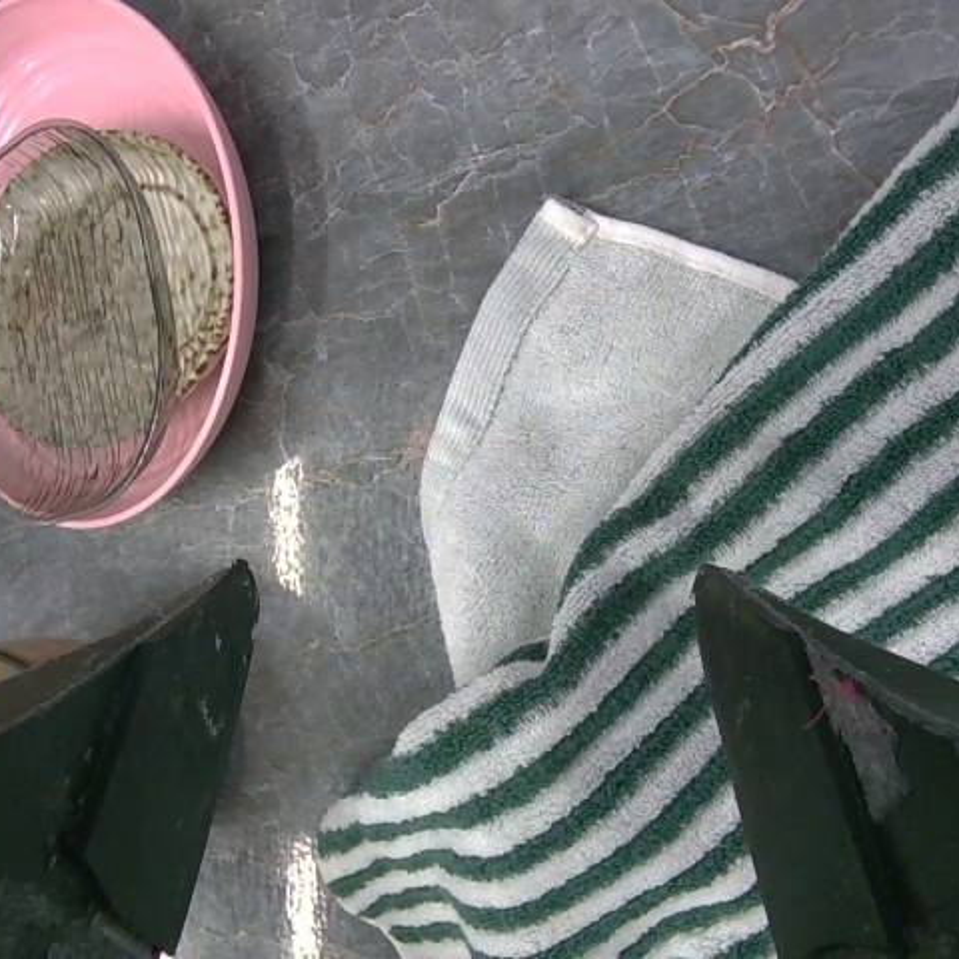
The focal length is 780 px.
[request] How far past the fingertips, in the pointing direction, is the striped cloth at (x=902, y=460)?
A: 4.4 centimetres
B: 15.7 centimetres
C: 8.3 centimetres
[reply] A: 4.4 centimetres
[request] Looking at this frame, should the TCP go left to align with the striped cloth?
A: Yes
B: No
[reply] B: No
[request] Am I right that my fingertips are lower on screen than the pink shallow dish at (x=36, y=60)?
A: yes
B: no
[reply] A: yes
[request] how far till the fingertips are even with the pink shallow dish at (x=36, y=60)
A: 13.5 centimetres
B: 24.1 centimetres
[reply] B: 24.1 centimetres
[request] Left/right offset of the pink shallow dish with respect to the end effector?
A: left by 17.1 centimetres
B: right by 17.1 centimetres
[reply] A: left by 17.1 centimetres
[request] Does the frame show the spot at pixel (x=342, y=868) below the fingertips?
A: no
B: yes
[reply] B: yes
